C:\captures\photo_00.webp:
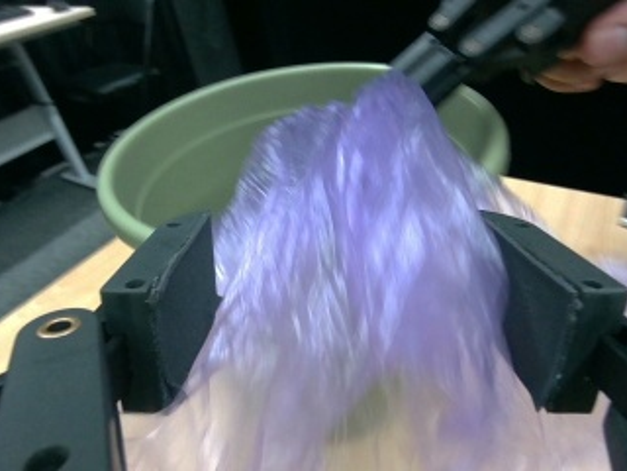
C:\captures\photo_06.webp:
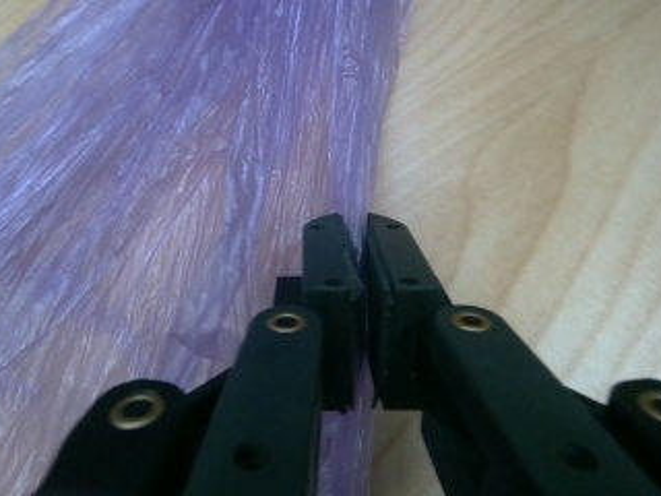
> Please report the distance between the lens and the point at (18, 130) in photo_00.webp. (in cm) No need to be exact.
about 177 centimetres
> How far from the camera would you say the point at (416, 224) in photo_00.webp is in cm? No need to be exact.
about 10 centimetres
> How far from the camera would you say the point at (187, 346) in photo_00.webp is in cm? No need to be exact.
about 8 centimetres
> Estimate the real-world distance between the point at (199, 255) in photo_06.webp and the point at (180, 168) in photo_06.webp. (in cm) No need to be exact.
about 3 centimetres
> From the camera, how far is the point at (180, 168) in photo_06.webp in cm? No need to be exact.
about 11 centimetres
